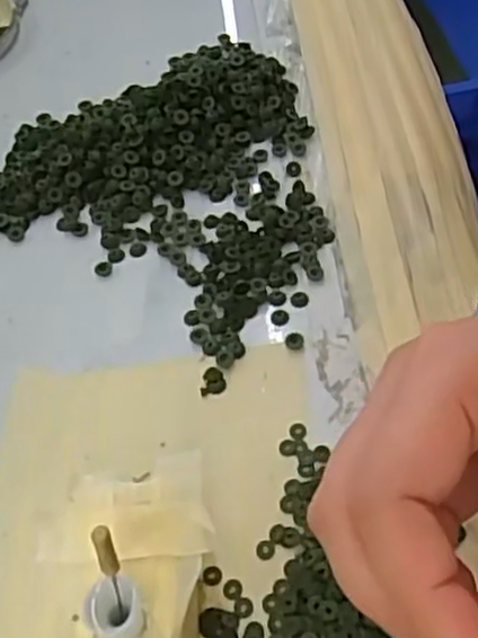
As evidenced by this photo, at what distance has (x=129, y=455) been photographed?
0.938 feet

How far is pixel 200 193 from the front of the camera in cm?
35.1

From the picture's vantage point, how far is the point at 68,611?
228 millimetres

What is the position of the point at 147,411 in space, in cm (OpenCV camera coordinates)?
(-3.3, 3.3, 29.6)

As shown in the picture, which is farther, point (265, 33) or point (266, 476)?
point (265, 33)

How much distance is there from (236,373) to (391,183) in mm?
109

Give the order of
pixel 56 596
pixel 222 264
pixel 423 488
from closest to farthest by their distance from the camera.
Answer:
pixel 423 488
pixel 56 596
pixel 222 264

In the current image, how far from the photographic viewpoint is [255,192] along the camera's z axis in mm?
351

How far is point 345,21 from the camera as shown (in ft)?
1.349

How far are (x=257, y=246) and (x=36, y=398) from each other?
10.4 cm

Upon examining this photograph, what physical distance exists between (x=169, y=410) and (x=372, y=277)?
95mm

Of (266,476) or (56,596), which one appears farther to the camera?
(266,476)

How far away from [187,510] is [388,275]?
13.0 centimetres

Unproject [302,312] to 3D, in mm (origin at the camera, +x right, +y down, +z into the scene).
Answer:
(25, -3, 311)

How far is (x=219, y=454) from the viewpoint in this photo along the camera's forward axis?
281 millimetres

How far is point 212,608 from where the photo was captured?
0.253 m

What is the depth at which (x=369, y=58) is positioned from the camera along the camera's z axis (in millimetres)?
390

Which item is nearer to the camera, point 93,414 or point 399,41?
point 93,414

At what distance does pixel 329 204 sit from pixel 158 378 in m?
0.106

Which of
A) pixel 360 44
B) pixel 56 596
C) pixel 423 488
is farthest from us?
pixel 360 44

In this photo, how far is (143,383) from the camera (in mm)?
303

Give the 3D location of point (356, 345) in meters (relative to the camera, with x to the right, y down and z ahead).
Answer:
(0.045, 0.010, 0.301)

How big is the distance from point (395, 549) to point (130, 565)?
0.289 ft
